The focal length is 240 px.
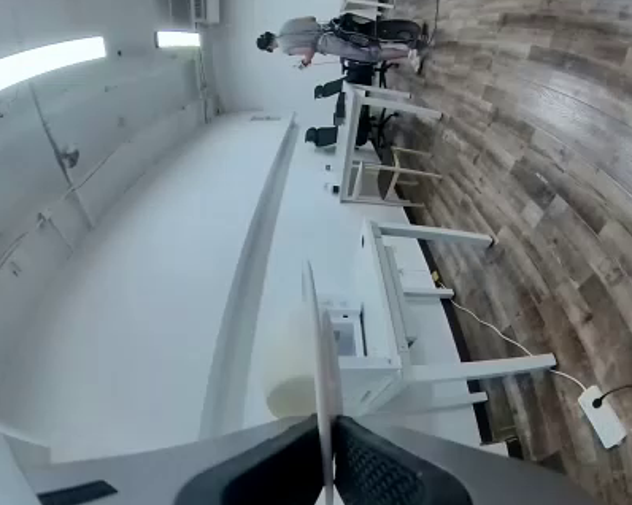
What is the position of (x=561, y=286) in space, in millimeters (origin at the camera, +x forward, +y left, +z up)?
(693, -998, -96)

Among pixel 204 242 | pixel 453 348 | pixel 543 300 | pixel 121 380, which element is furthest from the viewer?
pixel 204 242

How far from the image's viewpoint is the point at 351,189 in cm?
243.2

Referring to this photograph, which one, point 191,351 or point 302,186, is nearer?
point 191,351

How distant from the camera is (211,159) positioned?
9.046 feet

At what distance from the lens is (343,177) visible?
2.29 m

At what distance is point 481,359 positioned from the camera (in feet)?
3.57

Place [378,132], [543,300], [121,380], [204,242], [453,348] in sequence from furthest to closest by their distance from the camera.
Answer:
[378,132], [204,242], [453,348], [121,380], [543,300]

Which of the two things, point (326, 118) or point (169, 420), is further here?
point (326, 118)

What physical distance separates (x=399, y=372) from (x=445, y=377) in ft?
0.53

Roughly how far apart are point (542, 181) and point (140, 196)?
3128 millimetres

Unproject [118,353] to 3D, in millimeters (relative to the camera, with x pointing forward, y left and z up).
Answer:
(1046, 1097, -498)

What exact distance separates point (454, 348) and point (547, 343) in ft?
2.00

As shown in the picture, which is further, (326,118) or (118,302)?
(326,118)

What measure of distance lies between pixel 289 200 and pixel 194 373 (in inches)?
69.10

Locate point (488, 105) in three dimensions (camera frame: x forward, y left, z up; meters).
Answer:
(1.219, -1.042, 0.975)

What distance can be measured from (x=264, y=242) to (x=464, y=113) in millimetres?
1791

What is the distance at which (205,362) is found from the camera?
1039 mm

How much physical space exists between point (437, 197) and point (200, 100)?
404.6 centimetres

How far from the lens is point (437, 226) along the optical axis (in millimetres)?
1807

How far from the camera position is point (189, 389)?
36.87 inches

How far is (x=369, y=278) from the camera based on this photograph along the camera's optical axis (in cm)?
99.0

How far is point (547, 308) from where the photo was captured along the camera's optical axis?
74.4 cm
